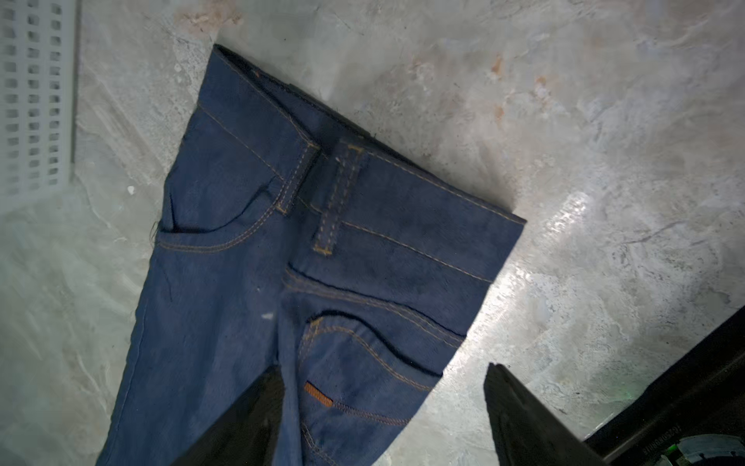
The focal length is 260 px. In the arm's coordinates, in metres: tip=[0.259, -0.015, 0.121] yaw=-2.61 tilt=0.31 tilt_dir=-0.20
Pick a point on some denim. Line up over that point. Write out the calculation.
Denim: pixel (381, 245)
Spot straight below the gripper: (411, 269)
Error right in the picture ≈ -0.023 m
Error up in the picture ≈ 0.016 m
Picture right, in the arm's axes = (cos(yaw), sin(yaw)) = (cos(-2.61), sin(-2.61)) = (-0.862, -0.507)
Picture up, in the arm's axes = (-sin(yaw), cos(yaw)) = (0.507, -0.862)
Move = error right × picture right + error up × picture up = -0.023 × (-0.862, -0.507) + 0.016 × (0.507, -0.862) = (0.028, -0.002) m
New position = tip + move = (0.259, -0.015) + (0.028, -0.002) = (0.287, -0.017) m
Length of the move = √(0.028² + (-0.002)²) = 0.028 m
Lined up before the move (within 0.02 m)? 0.028 ≥ 0.02, so no
